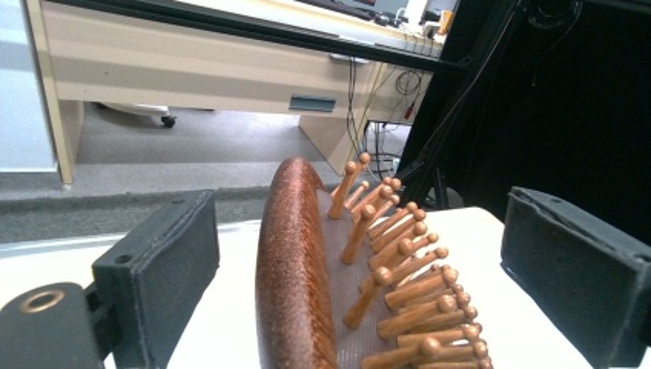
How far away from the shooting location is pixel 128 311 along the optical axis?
0.060 metres

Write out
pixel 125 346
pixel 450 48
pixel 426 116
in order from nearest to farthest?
pixel 125 346 < pixel 450 48 < pixel 426 116

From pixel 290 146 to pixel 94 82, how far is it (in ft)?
3.217

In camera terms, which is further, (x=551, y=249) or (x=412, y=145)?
(x=412, y=145)

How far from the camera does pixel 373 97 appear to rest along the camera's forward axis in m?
1.547

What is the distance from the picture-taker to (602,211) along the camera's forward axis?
1.098m

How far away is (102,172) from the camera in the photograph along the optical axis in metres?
1.282

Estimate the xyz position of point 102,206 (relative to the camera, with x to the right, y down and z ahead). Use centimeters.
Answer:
(-77.8, 7.8, 114.8)

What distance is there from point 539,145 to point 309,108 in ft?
3.033

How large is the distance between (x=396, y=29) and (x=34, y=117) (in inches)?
52.73

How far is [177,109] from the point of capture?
1847mm

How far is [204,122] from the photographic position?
5.987ft

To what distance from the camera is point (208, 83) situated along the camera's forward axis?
120.8 cm

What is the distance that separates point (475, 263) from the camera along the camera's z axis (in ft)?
1.367

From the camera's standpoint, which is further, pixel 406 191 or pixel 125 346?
pixel 406 191

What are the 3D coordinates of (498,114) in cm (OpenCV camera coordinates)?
(68.9, -28.0, 133.0)

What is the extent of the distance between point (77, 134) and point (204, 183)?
1.823 feet
